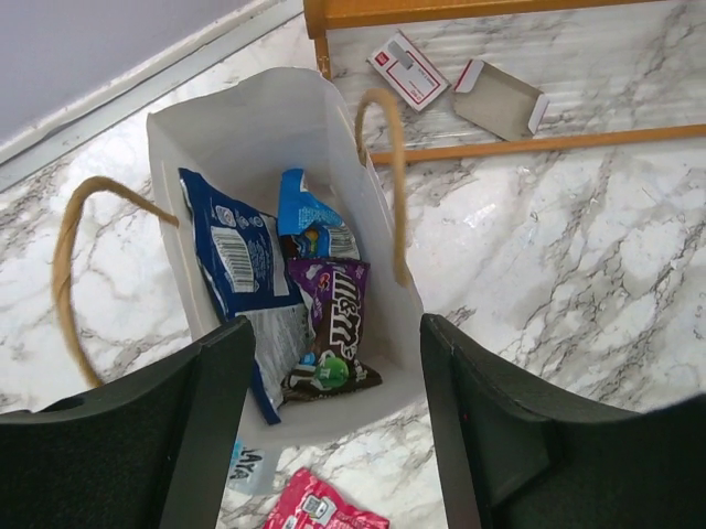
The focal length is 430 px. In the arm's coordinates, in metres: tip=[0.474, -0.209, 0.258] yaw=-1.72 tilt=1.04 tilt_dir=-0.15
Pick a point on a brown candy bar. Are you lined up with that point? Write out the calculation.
Brown candy bar: pixel (334, 313)
Where the gripper would land, going straight down: (344, 333)
Offset right in the image: about -0.006 m
Offset up in the image: about 0.012 m
Image right, in the arm's axes = (cos(yaw), sin(yaw)) = (cos(-1.72), sin(-1.72)) = (-0.149, -0.989)
Image up, in the arm's axes = (-sin(yaw), cos(yaw)) = (0.989, -0.149)
Move = offset right * image right + offset up * image up = -0.006 * (-0.149, -0.989) + 0.012 * (0.989, -0.149) = (0.013, 0.004) m
Goal = tip + move = (0.474, -0.209) + (0.013, 0.004) = (0.487, -0.205) m
Length of the move = sqrt(0.013^2 + 0.004^2) = 0.014 m
Lined up (within 0.02 m)? 0.014 < 0.02, so yes
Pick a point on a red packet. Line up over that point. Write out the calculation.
Red packet: pixel (325, 509)
Where the gripper would land, going straight down: (344, 333)
Offset right in the image: about -0.018 m
Offset up in the image: about -0.143 m
Image right, in the arm's axes = (cos(yaw), sin(yaw)) = (cos(-1.72), sin(-1.72)) = (-0.149, -0.989)
Image up, in the arm's axes = (-sin(yaw), cos(yaw)) = (0.989, -0.149)
Move = offset right * image right + offset up * image up = -0.018 * (-0.149, -0.989) + (-0.143) * (0.989, -0.149) = (-0.139, 0.039) m
Goal = tip + move = (0.474, -0.209) + (-0.139, 0.039) = (0.335, -0.170) m
Length of the move = sqrt((-0.139)^2 + 0.039^2) = 0.144 m
Already lined up (within 0.02 m)? 0.144 >= 0.02, so no
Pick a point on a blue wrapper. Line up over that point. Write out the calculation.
Blue wrapper: pixel (308, 212)
Where the gripper would land, going straight down: (344, 333)
Offset right in the image: about -0.023 m
Offset up in the image: about 0.080 m
Image right, in the arm's axes = (cos(yaw), sin(yaw)) = (cos(-1.72), sin(-1.72)) = (-0.149, -0.989)
Image up, in the arm's axes = (-sin(yaw), cos(yaw)) = (0.989, -0.149)
Move = offset right * image right + offset up * image up = -0.023 * (-0.149, -0.989) + 0.080 * (0.989, -0.149) = (0.083, 0.011) m
Goal = tip + move = (0.474, -0.209) + (0.083, 0.011) = (0.557, -0.198) m
Length of the move = sqrt(0.083^2 + 0.011^2) = 0.084 m
Already lined up (within 0.02 m)? 0.084 >= 0.02, so no
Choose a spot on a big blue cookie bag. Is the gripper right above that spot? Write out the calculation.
Big blue cookie bag: pixel (226, 256)
Where the gripper would land, going straight down: (344, 333)
Offset right in the image: about -0.062 m
Offset up in the image: about 0.040 m
Image right, in the arm's axes = (cos(yaw), sin(yaw)) = (cos(-1.72), sin(-1.72)) = (-0.149, -0.989)
Image up, in the arm's axes = (-sin(yaw), cos(yaw)) = (0.989, -0.149)
Move = offset right * image right + offset up * image up = -0.062 * (-0.149, -0.989) + 0.040 * (0.989, -0.149) = (0.049, 0.055) m
Goal = tip + move = (0.474, -0.209) + (0.049, 0.055) = (0.523, -0.154) m
Length of the move = sqrt(0.049^2 + 0.055^2) = 0.074 m
Lined up (within 0.02 m)? 0.074 >= 0.02, so no
